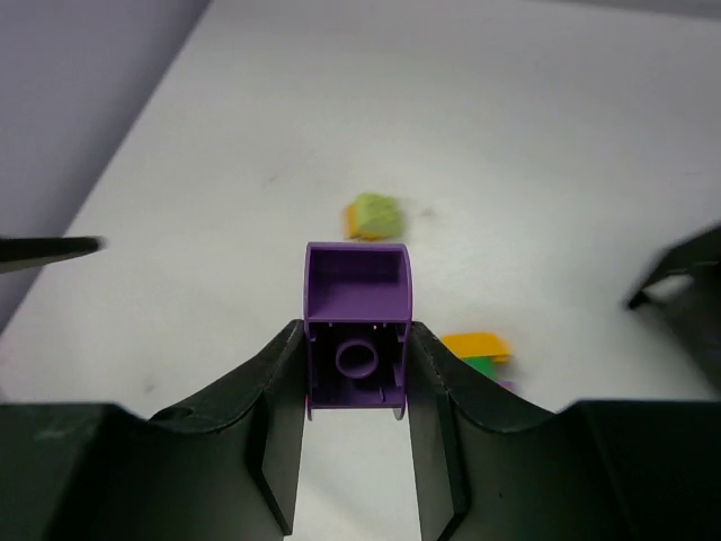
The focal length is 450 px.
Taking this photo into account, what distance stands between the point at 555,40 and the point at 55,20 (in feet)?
1.98

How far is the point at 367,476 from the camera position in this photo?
37.4 centimetres

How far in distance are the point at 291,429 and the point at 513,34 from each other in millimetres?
479

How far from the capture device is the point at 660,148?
1.206 feet

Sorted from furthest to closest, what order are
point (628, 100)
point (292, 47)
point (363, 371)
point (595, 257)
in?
1. point (292, 47)
2. point (628, 100)
3. point (595, 257)
4. point (363, 371)

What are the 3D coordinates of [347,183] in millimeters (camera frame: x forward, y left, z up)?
(473, 10, 91)

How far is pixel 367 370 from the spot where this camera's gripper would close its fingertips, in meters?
0.01

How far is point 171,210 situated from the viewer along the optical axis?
560 millimetres

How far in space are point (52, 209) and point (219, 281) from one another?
0.35 m

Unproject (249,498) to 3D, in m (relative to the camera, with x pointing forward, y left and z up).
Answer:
(0.072, 0.017, -0.037)

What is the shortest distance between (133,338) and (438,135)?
16.30 inches

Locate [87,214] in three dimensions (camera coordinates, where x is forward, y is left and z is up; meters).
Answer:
(0.625, 0.383, 0.077)

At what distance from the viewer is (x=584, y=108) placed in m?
0.40

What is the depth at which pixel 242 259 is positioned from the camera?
0.49 m

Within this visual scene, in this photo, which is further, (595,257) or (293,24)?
(293,24)

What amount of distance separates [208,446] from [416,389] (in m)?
0.07

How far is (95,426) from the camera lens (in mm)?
37

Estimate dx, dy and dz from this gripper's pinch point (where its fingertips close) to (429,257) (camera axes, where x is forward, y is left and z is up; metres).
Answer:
(0.265, -0.068, 0.031)

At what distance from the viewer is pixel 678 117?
0.37 meters

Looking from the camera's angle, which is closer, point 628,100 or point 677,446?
point 677,446

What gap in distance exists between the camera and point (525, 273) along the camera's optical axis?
1.239ft

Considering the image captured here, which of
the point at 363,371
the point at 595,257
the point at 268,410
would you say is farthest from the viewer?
the point at 595,257

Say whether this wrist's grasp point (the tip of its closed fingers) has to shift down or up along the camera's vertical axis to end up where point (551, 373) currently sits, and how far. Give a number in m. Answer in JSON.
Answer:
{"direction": "down", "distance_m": 0.062}

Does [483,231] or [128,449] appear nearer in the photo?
[128,449]

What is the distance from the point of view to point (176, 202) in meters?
0.56

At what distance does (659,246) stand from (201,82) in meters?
0.59

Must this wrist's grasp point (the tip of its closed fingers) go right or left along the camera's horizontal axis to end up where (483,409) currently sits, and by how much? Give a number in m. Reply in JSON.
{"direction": "right", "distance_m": 0.021}
